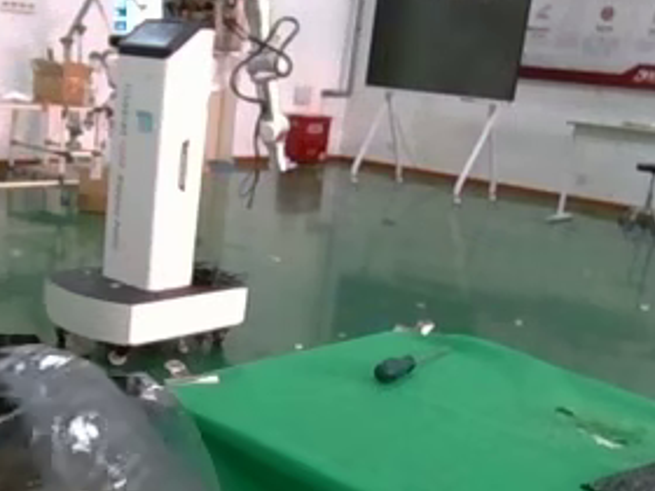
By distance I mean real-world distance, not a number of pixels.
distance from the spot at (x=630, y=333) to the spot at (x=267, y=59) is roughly 2.29 m
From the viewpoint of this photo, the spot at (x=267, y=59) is 3.36 m away.
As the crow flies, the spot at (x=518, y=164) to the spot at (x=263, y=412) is 6.45 m.
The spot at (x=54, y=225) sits 5.14 m from the camera.
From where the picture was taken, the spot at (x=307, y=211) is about 6.31 m away.
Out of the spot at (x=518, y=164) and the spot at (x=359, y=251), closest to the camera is the spot at (x=359, y=251).
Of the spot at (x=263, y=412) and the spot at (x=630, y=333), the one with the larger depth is the spot at (x=630, y=333).
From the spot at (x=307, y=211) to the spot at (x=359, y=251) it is 0.94 m.
